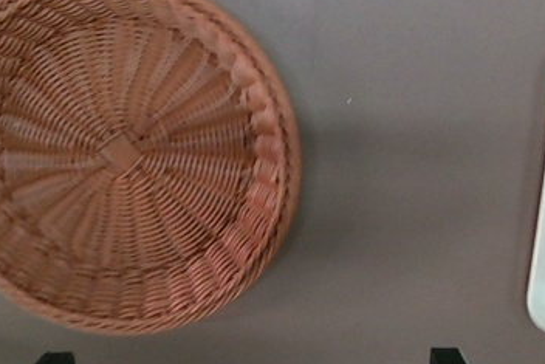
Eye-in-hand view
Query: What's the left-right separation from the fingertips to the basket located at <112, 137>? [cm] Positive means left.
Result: 13.7
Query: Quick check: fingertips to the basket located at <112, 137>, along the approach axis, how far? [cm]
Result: 34.1
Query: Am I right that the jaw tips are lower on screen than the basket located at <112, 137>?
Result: yes
